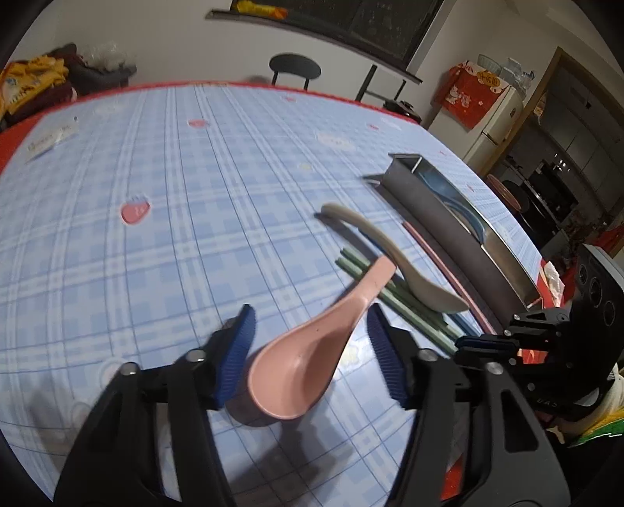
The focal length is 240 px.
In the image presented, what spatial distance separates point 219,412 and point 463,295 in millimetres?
230

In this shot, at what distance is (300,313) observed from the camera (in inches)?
5.59

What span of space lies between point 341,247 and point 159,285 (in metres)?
0.135

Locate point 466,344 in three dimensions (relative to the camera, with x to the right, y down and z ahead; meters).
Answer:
(0.123, 0.075, 0.152)

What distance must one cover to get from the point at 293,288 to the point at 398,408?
0.105 metres

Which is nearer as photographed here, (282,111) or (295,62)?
(282,111)

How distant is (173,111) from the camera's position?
0.247 m

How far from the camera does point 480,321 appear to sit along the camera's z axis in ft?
0.629

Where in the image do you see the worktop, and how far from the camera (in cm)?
(175,218), 15.1 cm

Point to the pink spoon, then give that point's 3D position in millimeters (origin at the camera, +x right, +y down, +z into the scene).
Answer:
(307, 346), at (-2, 50, 117)

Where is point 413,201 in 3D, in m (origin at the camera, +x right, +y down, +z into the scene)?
(0.117, -0.056, 0.256)

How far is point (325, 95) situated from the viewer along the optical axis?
50.8 centimetres

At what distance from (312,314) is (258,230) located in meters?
0.072

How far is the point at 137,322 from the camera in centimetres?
10.1

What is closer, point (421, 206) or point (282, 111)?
point (421, 206)

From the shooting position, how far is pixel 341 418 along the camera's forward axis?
0.354ft

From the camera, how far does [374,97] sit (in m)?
1.402

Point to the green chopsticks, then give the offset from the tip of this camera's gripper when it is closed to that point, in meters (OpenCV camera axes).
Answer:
[394, 302], offset (0.061, 0.004, 0.038)

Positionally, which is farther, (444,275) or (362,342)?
(444,275)

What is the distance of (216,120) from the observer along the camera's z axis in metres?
0.258
